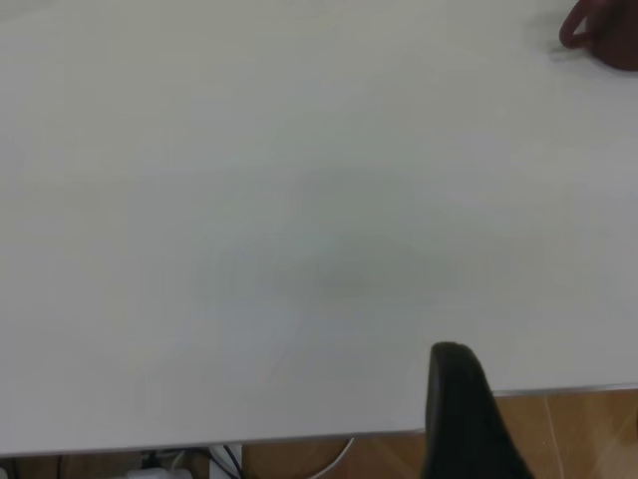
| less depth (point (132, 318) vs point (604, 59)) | point (132, 318) |
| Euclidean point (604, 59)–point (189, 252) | 42.7 cm |
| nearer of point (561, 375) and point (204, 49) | point (561, 375) |
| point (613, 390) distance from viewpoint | 45.6 cm |
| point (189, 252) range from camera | 51.3 cm |
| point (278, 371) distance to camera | 46.6 cm |
